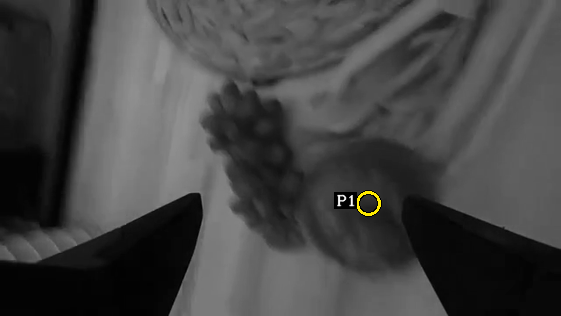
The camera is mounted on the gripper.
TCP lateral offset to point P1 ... 3 centimetres to the right.
